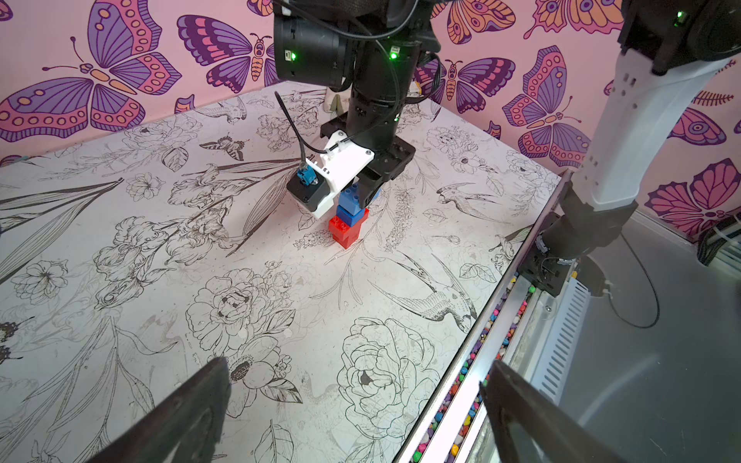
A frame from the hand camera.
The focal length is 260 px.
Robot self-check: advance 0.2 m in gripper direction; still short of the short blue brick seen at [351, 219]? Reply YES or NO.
YES.
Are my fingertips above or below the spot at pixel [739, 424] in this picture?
Above.
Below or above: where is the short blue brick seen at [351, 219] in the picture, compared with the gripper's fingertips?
Above.
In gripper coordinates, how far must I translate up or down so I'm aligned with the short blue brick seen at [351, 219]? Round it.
8 cm down.
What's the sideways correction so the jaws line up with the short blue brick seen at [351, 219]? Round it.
1 cm to the left.
